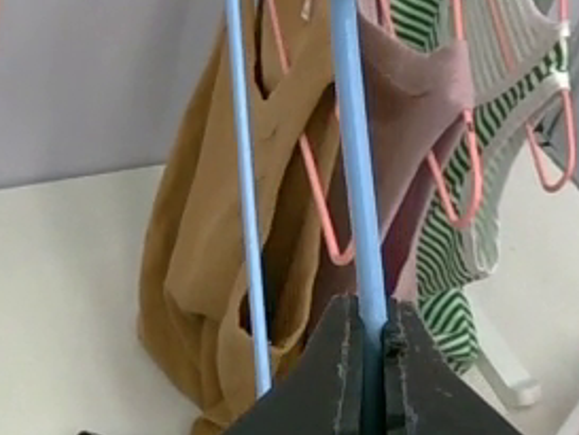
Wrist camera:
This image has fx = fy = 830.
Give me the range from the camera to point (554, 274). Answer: 34.4 inches
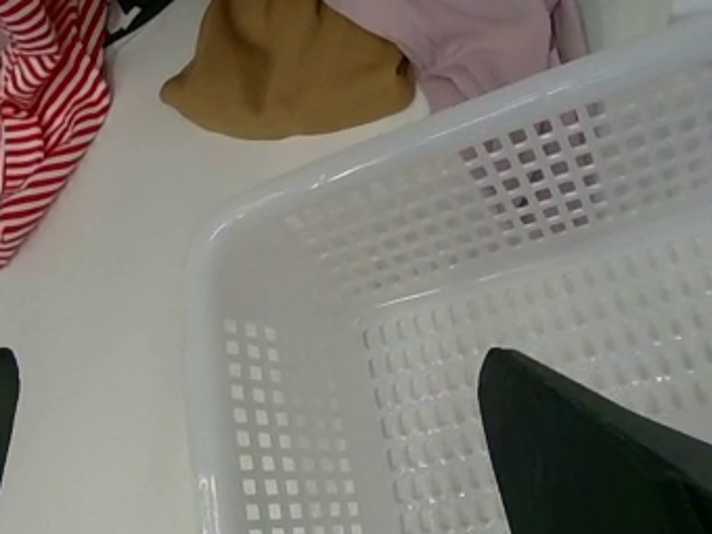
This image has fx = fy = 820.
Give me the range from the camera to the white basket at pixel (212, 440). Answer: 13.5 inches
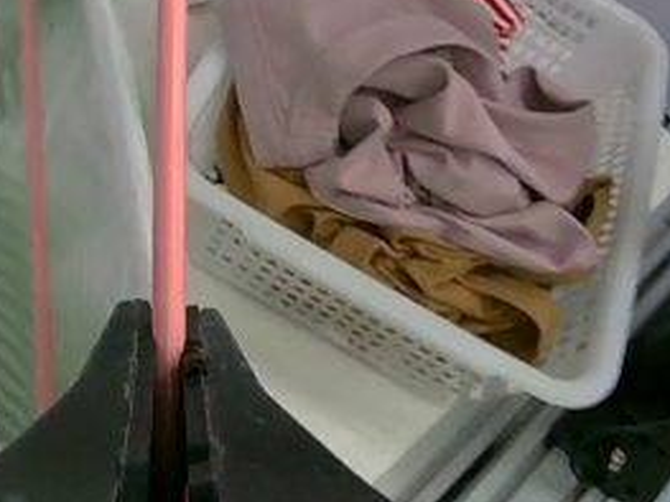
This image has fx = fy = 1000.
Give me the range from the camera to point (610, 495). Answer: 24.2 inches
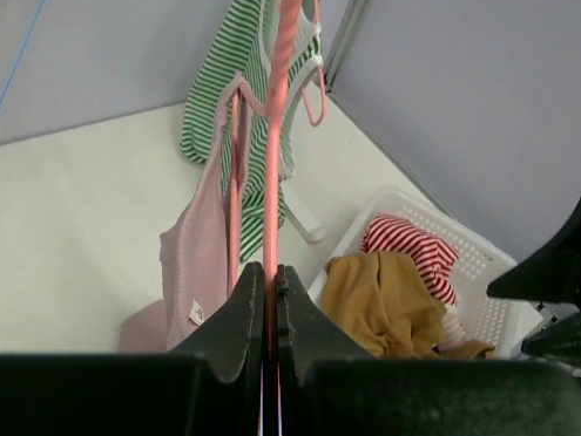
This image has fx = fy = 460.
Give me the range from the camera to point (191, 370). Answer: 1.3 inches
